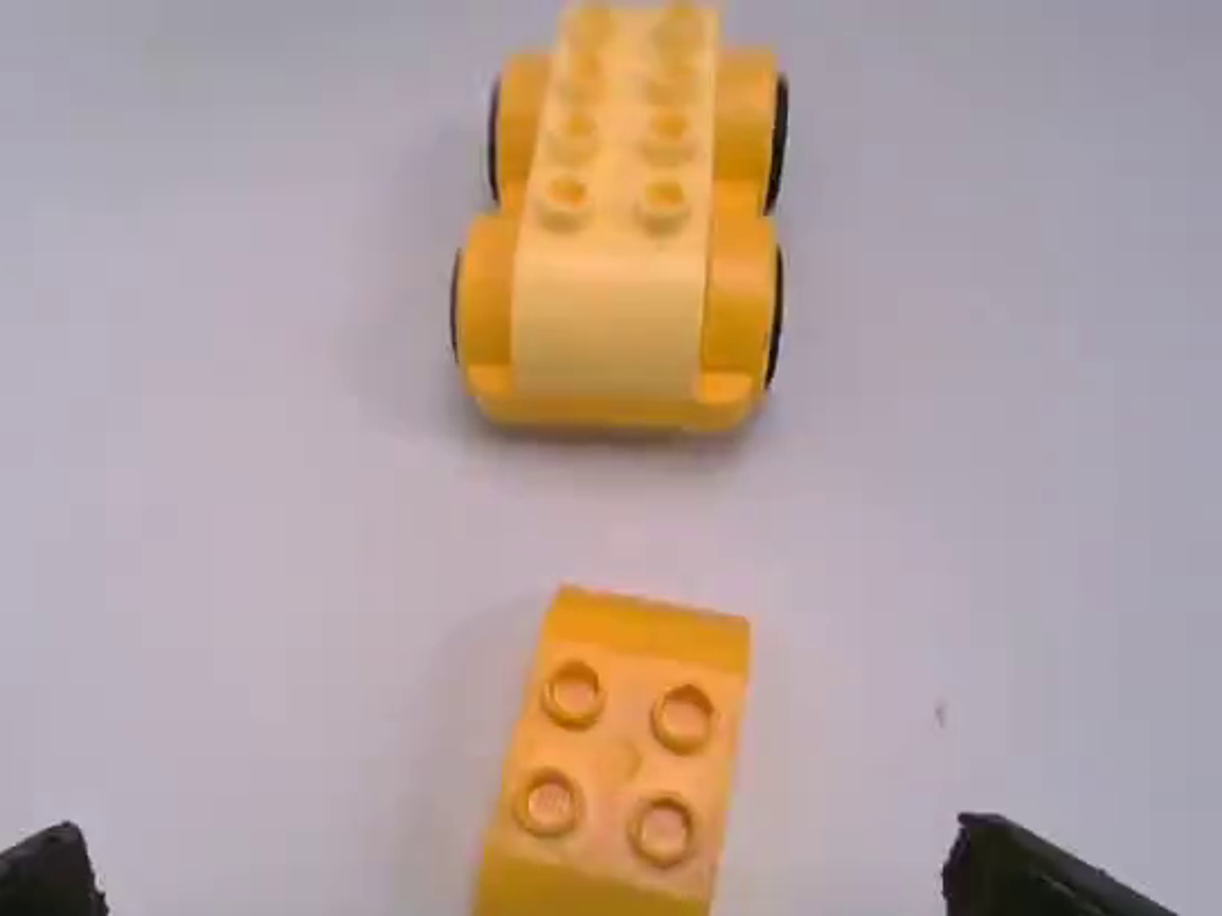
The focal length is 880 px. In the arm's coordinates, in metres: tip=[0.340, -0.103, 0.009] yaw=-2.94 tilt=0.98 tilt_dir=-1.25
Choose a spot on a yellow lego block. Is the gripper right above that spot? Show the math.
Yellow lego block: at (604, 838)
Where the gripper would land: (554, 895)
Gap right in the picture ≈ 0.007 m
Gap up in the picture ≈ 0.007 m
Picture right, in the arm's axes = (cos(yaw), sin(yaw)) = (cos(-2.94), sin(-2.94)) = (-0.980, -0.200)
Picture up, in the arm's axes = (-sin(yaw), cos(yaw)) = (0.200, -0.980)
Move = gap right × picture right + gap up × picture up = 0.007 × (-0.980, -0.200) + 0.007 × (0.200, -0.980) = (-0.005, -0.008) m
Goal = tip + move = (0.340, -0.103) + (-0.005, -0.008) = (0.335, -0.111) m
Distance to move = √((-0.005)² + (-0.008)²) = 0.009 m
Lined up (within 0.02 m)? 0.009 < 0.02, so yes
